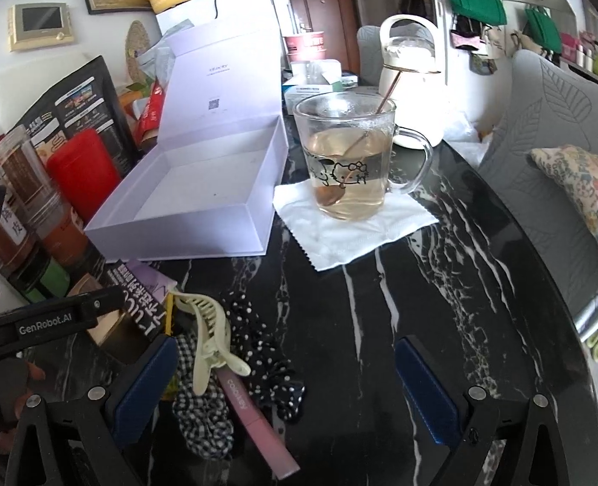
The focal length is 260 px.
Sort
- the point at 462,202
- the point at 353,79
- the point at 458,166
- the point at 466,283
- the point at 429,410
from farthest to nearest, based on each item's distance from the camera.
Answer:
the point at 353,79, the point at 458,166, the point at 462,202, the point at 466,283, the point at 429,410

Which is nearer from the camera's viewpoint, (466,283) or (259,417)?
(259,417)

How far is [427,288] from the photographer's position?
18.9 centimetres

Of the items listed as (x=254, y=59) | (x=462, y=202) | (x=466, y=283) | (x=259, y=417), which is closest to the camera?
(x=259, y=417)

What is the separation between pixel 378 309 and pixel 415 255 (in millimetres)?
64

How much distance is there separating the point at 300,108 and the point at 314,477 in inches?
10.89

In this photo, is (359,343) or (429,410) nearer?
(429,410)

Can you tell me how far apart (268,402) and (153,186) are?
37.5 cm

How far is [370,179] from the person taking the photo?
0.697ft

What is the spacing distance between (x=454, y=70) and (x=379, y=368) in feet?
6.92

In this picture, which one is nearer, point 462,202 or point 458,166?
point 462,202

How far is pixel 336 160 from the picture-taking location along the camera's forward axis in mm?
199

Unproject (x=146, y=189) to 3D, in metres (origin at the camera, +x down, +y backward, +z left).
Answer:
(-0.088, -0.360, 0.238)

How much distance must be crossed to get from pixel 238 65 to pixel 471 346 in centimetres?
49.8

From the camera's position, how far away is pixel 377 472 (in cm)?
10.5

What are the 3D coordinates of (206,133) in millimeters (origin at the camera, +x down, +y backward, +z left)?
(-177, -377, 146)

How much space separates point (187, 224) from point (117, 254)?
5.08 inches

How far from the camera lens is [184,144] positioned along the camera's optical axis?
1.279 feet

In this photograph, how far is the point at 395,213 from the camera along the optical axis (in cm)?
25.1

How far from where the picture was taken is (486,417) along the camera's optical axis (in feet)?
0.16

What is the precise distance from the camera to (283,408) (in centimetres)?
12.9

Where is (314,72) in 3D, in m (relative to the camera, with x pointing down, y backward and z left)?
(-0.332, -0.433, -0.034)

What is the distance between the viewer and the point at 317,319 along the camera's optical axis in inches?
7.39
